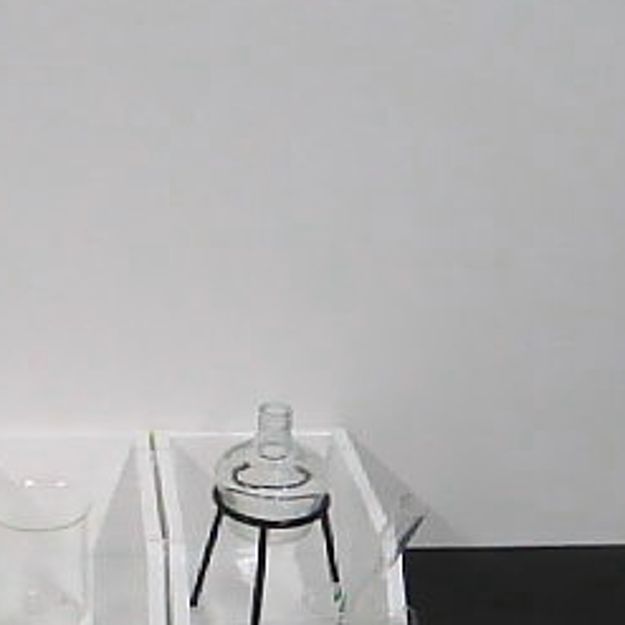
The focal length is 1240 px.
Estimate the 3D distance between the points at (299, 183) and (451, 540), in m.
0.329
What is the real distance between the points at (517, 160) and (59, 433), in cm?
40.1
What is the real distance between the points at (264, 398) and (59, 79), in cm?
28.9
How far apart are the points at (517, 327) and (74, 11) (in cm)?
41.2
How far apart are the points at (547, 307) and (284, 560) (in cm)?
28.5
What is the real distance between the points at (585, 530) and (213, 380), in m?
0.350
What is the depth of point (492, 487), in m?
1.019
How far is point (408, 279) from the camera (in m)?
0.943
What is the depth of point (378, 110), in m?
0.894
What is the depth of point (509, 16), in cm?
87.8
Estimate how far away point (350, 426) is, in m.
0.989
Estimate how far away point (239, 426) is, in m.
0.988
